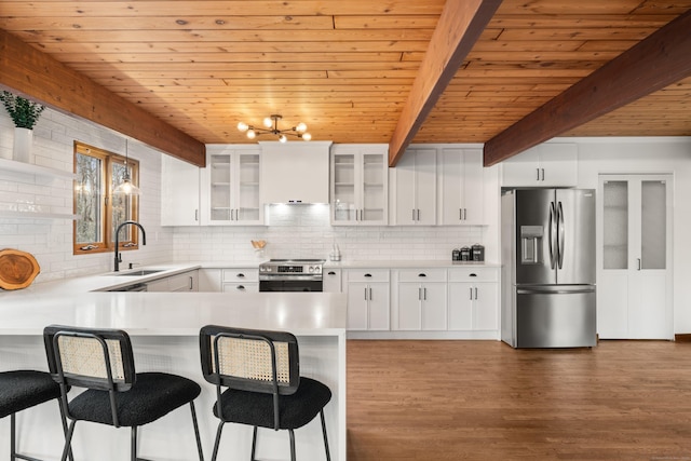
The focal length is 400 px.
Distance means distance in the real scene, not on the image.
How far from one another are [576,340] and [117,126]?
5.04 meters

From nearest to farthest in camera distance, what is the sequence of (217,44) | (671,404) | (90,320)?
1. (90,320)
2. (217,44)
3. (671,404)

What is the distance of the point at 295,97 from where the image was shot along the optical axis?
3.32 meters

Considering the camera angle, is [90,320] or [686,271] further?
[686,271]

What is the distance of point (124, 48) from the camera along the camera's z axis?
2.40 m

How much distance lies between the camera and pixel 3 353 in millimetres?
2104

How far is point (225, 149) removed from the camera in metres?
5.17

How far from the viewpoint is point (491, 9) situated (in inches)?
59.2

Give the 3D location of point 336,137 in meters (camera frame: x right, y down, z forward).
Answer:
(-0.11, -1.10, 4.79)

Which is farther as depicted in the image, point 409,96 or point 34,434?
point 409,96

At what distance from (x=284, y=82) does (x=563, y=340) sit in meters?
4.02

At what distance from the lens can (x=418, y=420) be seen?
282 centimetres

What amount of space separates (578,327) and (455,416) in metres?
2.48

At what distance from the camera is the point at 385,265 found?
485cm

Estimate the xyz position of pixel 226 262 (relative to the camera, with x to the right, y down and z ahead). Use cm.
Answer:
(-151, 41, 512)

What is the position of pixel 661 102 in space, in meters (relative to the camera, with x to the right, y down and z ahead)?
(2.84, -1.15, 3.63)

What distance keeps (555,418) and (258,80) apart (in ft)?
10.5

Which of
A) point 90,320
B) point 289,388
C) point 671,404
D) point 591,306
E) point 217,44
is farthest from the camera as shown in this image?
point 591,306

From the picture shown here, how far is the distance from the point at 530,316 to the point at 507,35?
10.7 ft

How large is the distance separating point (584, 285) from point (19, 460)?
5.04m

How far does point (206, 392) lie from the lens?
212cm

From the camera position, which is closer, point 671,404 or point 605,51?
point 605,51

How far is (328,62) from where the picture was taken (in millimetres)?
2621
